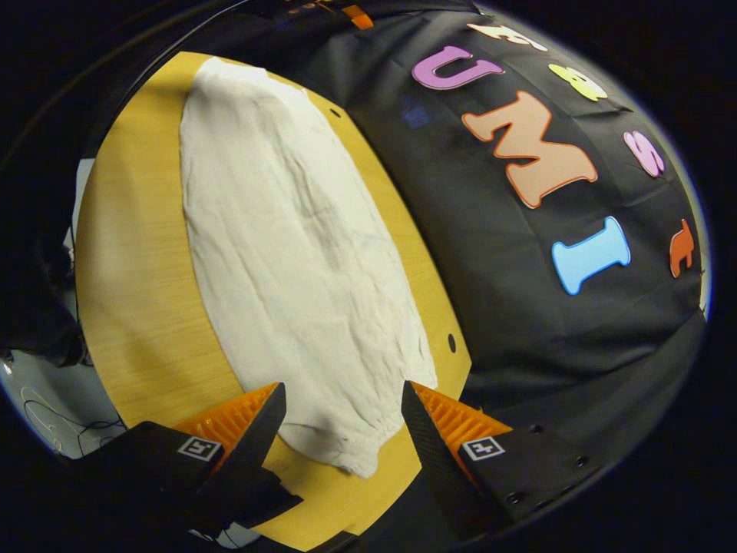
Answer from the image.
- What depth would a depth sensor at the camera report for the black cloth wall seen at (512, 323) (inches)?
= 24.8
- Which of the trousers seen at (297, 260) and the wooden desk seen at (137, 306) is at the front, depth-wise?
= wooden desk
- Which one is closer to the lens, the surface at (452, 128) or the surface at (325, 429), in this image?
= surface at (325, 429)
- How far off is the surface at (404, 160) from whoever took this picture (inches)?
= 29.1
- For this image, determine the depth of the surface at (373, 357). Measure in inches.
= 10.9
